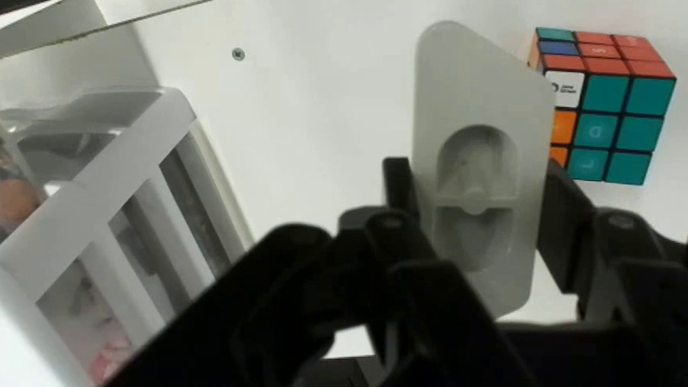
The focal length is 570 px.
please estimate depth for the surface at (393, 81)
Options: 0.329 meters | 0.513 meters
0.329 meters
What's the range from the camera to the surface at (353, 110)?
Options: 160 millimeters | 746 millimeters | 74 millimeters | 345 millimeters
345 millimeters
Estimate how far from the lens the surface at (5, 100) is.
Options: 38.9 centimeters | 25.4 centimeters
38.9 centimeters
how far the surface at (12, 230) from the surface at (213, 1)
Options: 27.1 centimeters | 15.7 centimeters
15.7 centimeters
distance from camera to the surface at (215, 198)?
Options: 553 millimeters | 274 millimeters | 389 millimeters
389 millimeters
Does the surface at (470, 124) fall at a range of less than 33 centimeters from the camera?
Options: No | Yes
Yes
